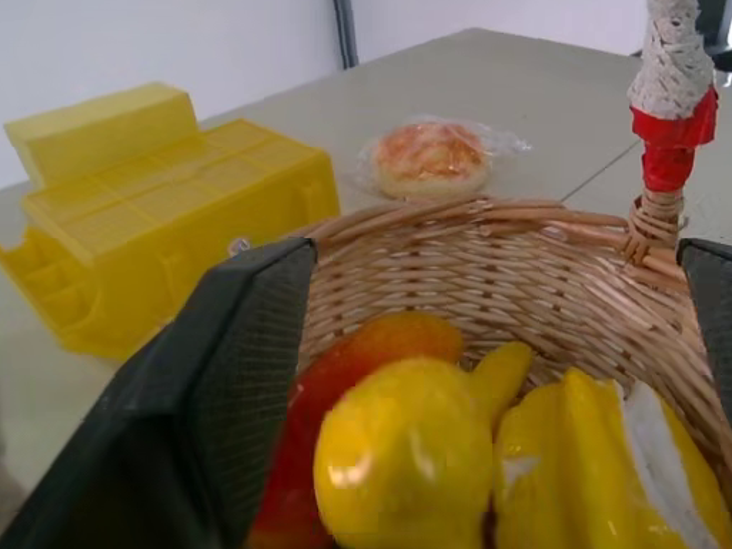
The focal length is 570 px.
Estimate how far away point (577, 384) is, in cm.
19.7
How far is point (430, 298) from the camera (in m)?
0.253
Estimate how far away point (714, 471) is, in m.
0.180
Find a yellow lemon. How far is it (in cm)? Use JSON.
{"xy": [404, 472], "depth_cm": 15.3}
